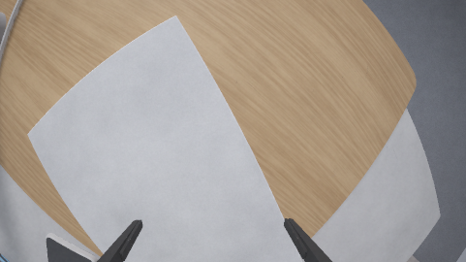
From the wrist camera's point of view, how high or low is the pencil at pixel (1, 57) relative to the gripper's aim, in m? Up 0.13 m
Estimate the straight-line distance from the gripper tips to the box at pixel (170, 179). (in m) 0.04 m
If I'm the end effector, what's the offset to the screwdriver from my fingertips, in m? Left 0.33 m; down 0.13 m; forward 0.04 m
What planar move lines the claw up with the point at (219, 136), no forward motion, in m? Right 0.00 m; up 0.04 m
